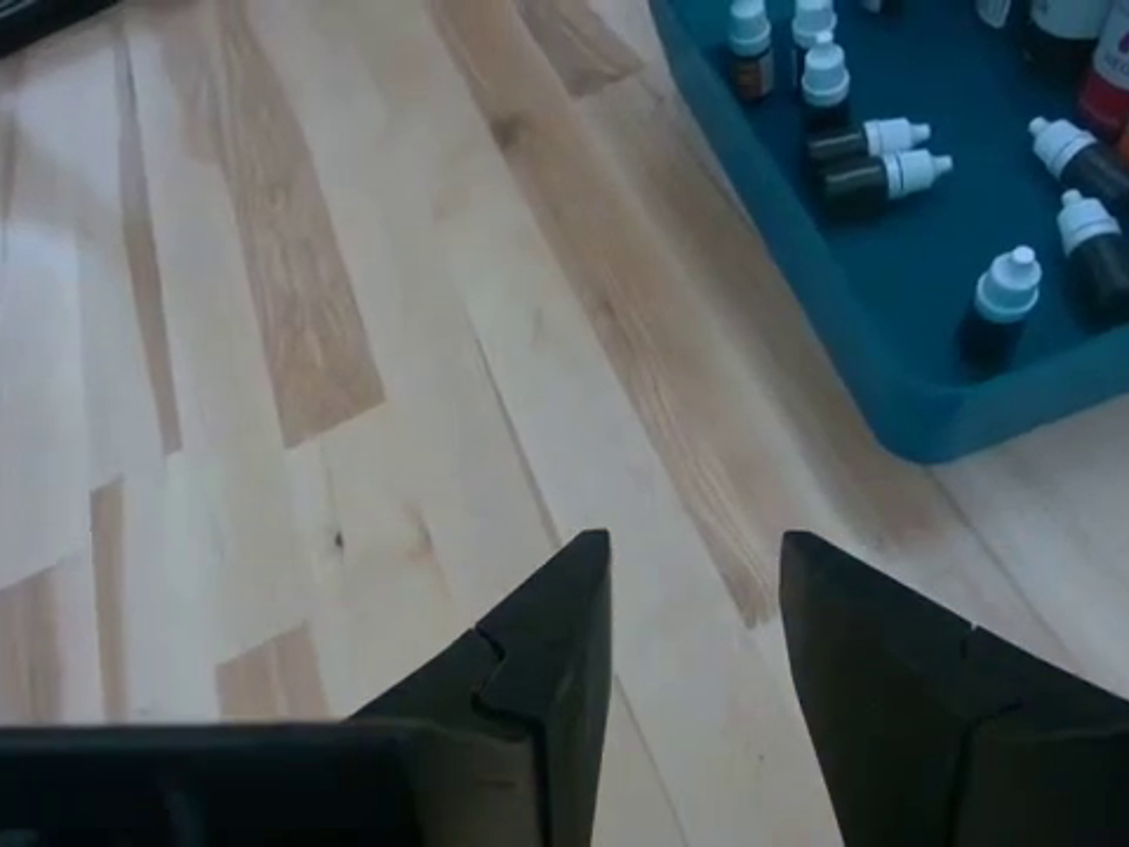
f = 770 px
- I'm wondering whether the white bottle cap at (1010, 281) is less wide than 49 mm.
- yes
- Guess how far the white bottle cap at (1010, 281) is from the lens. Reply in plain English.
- From the viewpoint of this photo, the white bottle cap at (1010, 281) is 9 in away.
